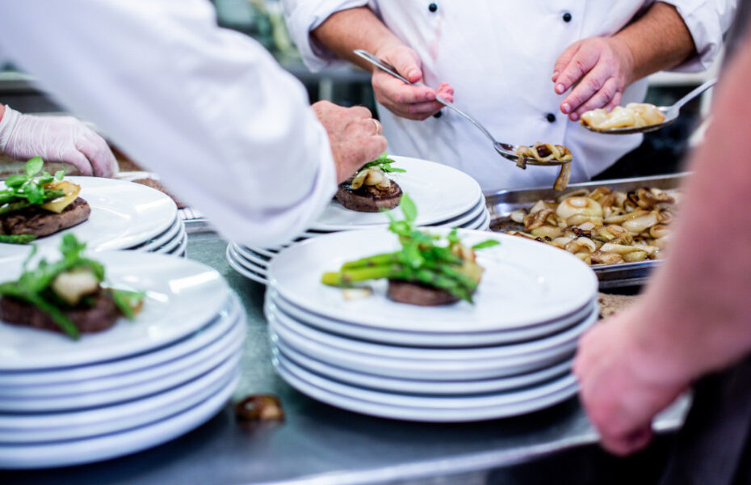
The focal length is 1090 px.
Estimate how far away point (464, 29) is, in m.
1.514
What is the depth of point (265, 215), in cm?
87.2
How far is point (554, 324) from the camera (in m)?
0.835
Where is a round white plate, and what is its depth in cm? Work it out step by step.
Location: (496, 297)
Endpoints: (268, 277), (595, 289)
Apparent span = sqrt((595 - 268)**2 + (289 - 277)**2) = 327 px
Actual span ~ 27.1 cm
Distance = focal length * actual span / apparent span = 1090 * 27.1 / 327 = 90.3 cm
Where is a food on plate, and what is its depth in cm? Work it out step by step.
Location: (417, 265)
Endpoints: (324, 273), (479, 265)
Apparent span = sqrt((479 - 324)**2 + (273 - 265)**2) = 155 px
Actual span ~ 12.6 cm
Distance = focal length * actual span / apparent span = 1090 * 12.6 / 155 = 88.6 cm
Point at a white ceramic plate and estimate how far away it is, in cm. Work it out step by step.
Location: (423, 335)
Endpoints: (266, 310), (595, 310)
Apparent span = 595 - 266 = 329 px
Actual span ~ 24.8 cm
Distance = focal length * actual span / apparent span = 1090 * 24.8 / 329 = 82.2 cm
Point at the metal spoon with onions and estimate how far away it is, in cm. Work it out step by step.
Location: (496, 144)
Endpoints: (354, 50), (564, 163)
Apparent span = sqrt((564 - 354)**2 + (163 - 50)**2) = 238 px
Actual span ~ 29.5 cm
Distance = focal length * actual span / apparent span = 1090 * 29.5 / 238 = 135.1 cm
